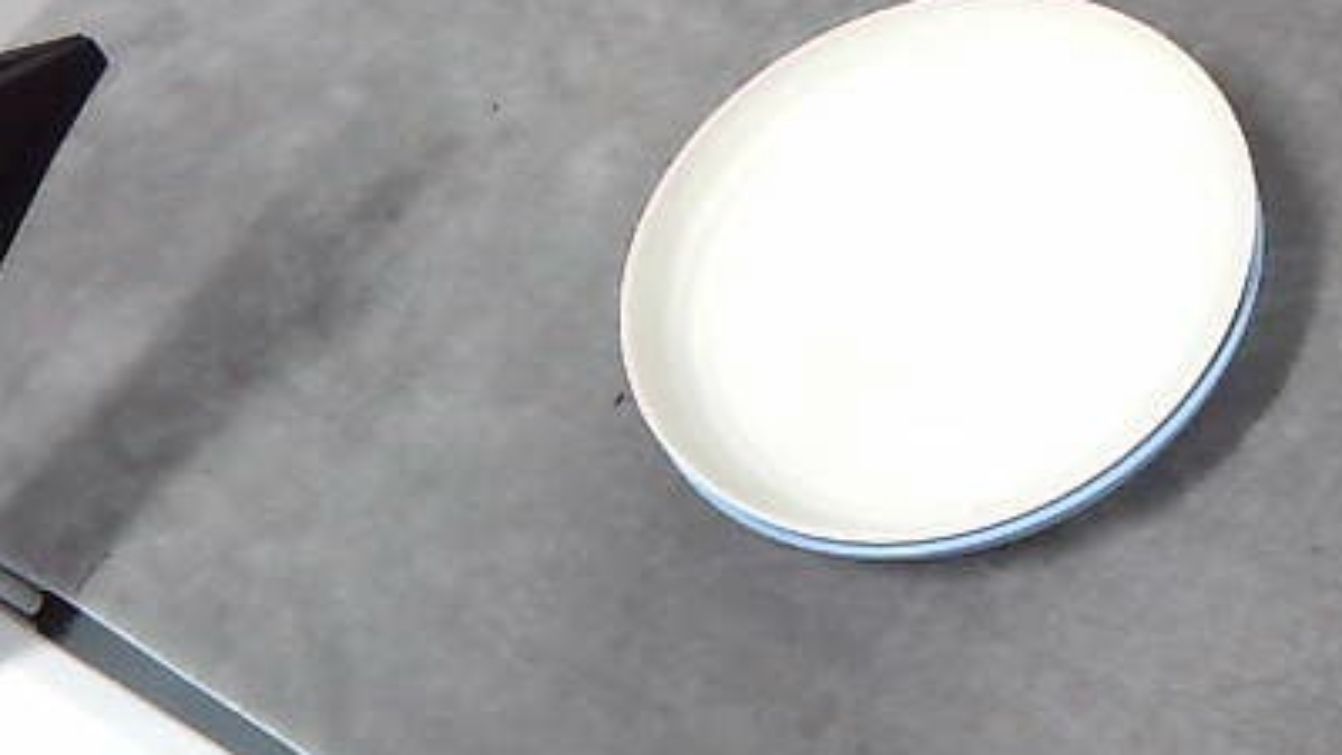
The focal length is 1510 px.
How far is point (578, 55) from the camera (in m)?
0.62
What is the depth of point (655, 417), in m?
0.47
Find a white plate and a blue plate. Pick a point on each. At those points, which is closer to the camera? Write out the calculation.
White plate: at (941, 260), depth ≈ 49.1 cm
Blue plate: at (890, 541), depth ≈ 42.0 cm
Comparison: 42.0 < 49.1
Closer: blue plate
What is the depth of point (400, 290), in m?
0.58
